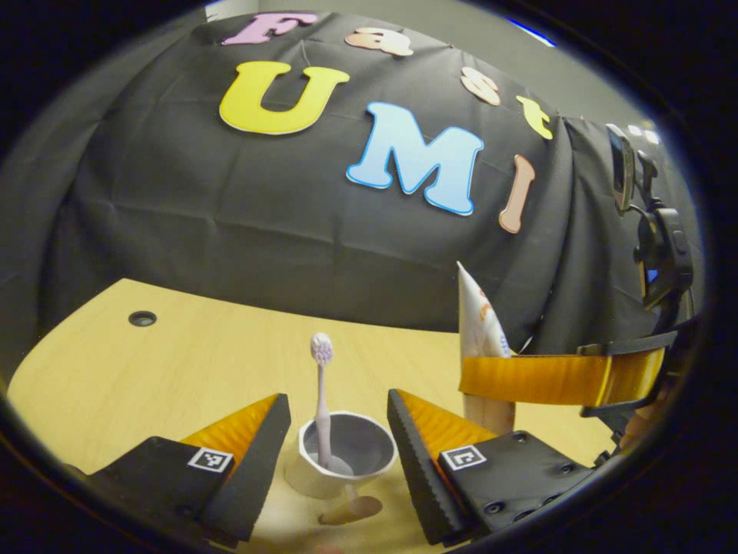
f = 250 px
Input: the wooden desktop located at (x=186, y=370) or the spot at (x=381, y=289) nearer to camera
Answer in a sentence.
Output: Comparing the wooden desktop located at (x=186, y=370) and the spot at (x=381, y=289), the smaller distance from the camera belongs to the wooden desktop located at (x=186, y=370).
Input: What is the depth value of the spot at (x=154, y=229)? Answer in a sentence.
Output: The range from the camera to the spot at (x=154, y=229) is 0.454 metres.
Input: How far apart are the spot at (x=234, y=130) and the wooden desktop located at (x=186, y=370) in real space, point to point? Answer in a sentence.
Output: Going straight from the spot at (x=234, y=130) to the wooden desktop located at (x=186, y=370) covers 0.614 metres.
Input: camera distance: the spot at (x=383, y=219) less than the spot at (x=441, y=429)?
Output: No.
